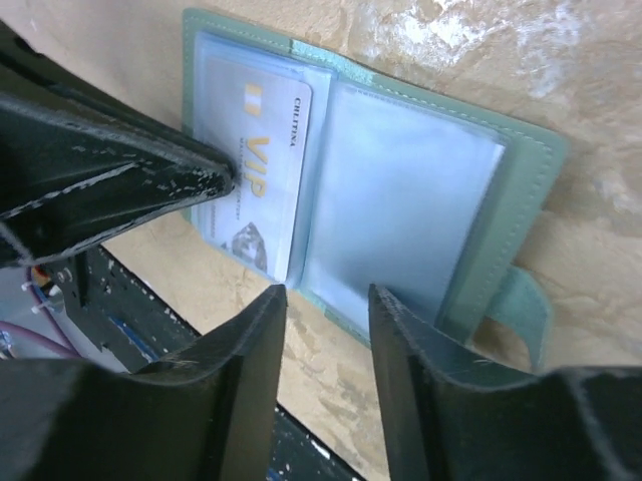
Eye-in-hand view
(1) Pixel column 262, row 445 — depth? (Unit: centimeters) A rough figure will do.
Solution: 10cm
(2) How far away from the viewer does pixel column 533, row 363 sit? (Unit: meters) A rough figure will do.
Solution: 0.13m
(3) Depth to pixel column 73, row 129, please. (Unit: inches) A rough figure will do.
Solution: 5in
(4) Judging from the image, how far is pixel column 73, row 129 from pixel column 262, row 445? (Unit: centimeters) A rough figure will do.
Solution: 11cm
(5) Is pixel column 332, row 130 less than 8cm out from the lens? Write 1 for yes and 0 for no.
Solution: 0
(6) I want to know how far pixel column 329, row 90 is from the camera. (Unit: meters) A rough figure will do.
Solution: 0.14m
